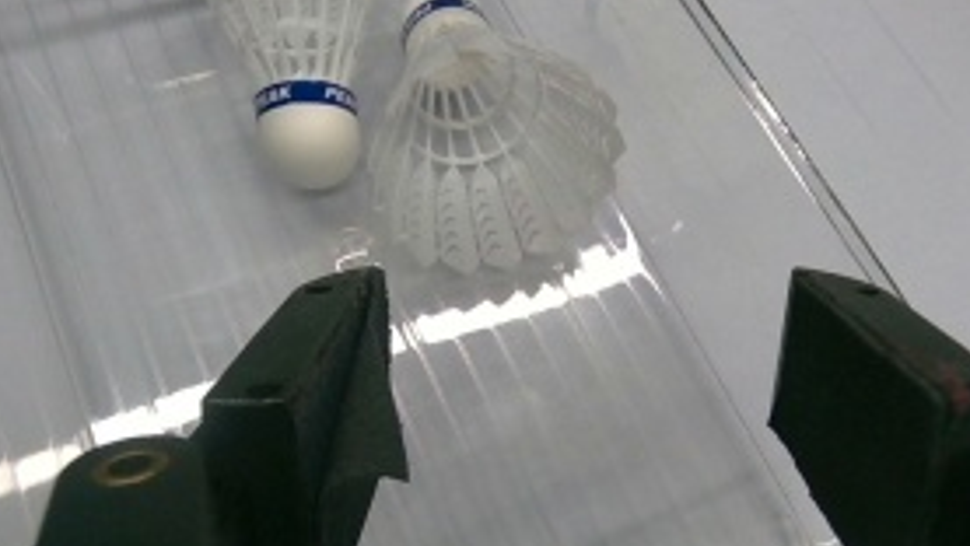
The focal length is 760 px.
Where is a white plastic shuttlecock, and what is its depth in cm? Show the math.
Position in the image: (499, 148)
Edge pixels: (466, 270), (523, 43)
Apparent size = √((523 - 466)² + (270 - 43)²) = 234 px
True size ≈ 6.0 cm
Depth = focal length · true size / apparent size = 760 · 6.0 / 234 = 19.5 cm
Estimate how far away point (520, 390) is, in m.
0.201
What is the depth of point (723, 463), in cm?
20.2
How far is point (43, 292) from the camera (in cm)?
19.2
